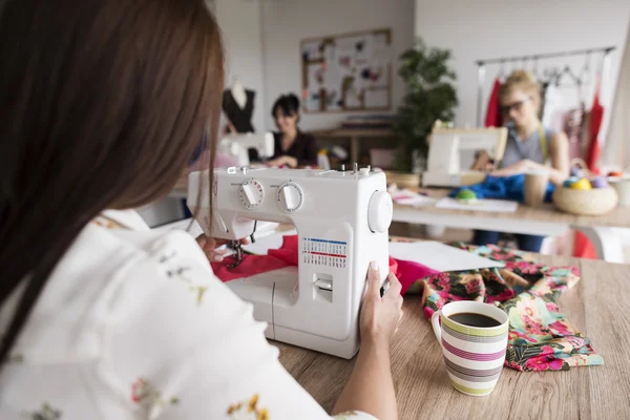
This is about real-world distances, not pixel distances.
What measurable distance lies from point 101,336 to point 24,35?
28cm

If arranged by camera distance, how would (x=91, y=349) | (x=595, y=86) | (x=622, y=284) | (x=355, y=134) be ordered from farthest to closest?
(x=355, y=134) → (x=595, y=86) → (x=622, y=284) → (x=91, y=349)

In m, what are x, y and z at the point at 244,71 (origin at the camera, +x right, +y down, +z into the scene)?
(-0.86, -1.67, 5.14)

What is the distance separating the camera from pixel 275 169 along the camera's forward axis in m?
0.92

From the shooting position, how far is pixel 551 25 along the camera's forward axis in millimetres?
3516

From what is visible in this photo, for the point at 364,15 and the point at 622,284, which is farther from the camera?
the point at 364,15

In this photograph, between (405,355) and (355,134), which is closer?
(405,355)

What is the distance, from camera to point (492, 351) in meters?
0.63

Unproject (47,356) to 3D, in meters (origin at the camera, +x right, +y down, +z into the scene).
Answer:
(-0.23, 0.13, 0.37)

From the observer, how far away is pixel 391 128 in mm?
4371

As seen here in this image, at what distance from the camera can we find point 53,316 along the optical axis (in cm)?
37

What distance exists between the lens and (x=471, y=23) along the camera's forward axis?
12.2ft

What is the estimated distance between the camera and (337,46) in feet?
16.2

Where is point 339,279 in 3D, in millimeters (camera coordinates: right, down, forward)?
(46, 129, 786)

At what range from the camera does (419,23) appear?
3904 millimetres

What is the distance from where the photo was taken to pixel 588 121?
10.8 ft

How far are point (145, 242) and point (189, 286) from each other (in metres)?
0.08

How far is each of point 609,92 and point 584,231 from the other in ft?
7.91

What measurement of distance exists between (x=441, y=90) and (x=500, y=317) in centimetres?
334

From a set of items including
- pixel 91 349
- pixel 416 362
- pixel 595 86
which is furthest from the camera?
pixel 595 86

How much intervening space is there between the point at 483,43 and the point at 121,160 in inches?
156

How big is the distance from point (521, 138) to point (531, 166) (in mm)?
645
